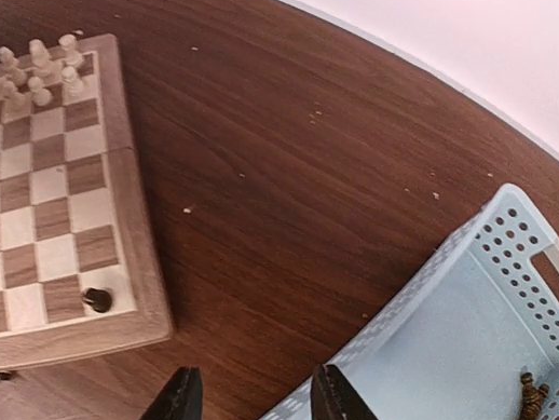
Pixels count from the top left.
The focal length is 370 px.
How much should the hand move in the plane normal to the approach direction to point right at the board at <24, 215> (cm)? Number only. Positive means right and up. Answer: -17.1, -2.7
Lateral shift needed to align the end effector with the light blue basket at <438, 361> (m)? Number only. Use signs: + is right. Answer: +0.148
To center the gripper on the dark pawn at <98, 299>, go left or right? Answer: left
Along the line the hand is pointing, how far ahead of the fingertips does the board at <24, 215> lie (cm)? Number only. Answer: 14.6
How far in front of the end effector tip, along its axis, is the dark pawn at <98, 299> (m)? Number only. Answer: 0.103
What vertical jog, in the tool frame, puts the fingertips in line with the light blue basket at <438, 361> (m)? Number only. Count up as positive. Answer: -0.138
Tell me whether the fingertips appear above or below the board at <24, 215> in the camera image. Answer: below
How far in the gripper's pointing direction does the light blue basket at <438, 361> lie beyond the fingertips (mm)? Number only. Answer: 107
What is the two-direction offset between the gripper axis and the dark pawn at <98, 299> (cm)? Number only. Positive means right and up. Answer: -9.9, -6.3
